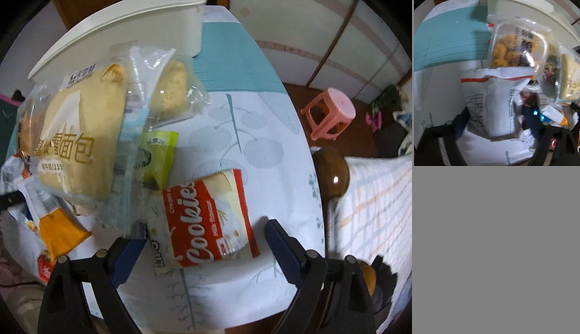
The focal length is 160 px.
<question>Check whether the pink stool at (332, 112) lies at a greater depth than the green packet at (157, 159). (Y/N)</question>
<answer>Y</answer>
<question>Check whether the spot at (190, 95) lies at a greater depth than the spot at (310, 282). (Y/N)</question>
<answer>Y</answer>
<question>Check whether the large bread bag at (77, 138) lies at a greater depth than the white leaf-print cloth at (257, 128). (Y/N)</question>
<answer>N</answer>
<question>Check whether the small bun pack at (170, 90) lies at a greater depth than the wooden bedpost knob at (332, 177). (Y/N)</question>
<answer>N</answer>
<question>Check whether the spot at (86, 144) lies at a greater depth than the spot at (197, 54). (Y/N)</question>
<answer>N</answer>
<question>Please report the distance between the lens and the spot at (190, 42).</question>
<answer>12.8 centimetres</answer>
